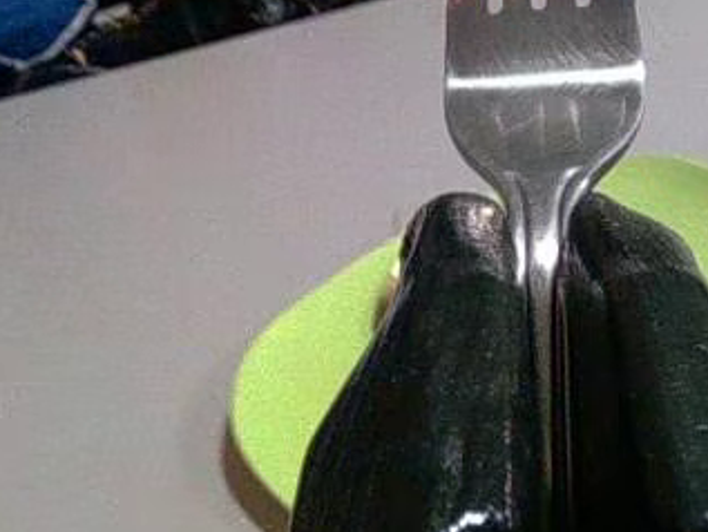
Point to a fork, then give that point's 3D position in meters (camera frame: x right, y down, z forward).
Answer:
(539, 12), at (0.025, -0.035, 0.120)

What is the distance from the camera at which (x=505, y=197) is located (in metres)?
0.11

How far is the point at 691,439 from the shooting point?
0.195 ft

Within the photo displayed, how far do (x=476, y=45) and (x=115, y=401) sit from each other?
293mm

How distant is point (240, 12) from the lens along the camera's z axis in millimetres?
1025

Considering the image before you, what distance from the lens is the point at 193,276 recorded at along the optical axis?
45.3cm

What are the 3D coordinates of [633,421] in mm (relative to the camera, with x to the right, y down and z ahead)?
(19, 11, 63)

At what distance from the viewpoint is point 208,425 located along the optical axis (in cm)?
34.8

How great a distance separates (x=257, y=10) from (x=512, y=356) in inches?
38.25

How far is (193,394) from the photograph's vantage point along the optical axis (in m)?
0.37

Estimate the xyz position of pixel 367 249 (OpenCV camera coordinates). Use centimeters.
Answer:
(0.7, -0.8, 41.8)

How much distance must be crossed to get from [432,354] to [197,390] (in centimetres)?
30.9

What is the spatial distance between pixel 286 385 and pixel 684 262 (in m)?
0.28

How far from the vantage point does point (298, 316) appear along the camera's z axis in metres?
0.38

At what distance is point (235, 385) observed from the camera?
35.3 cm
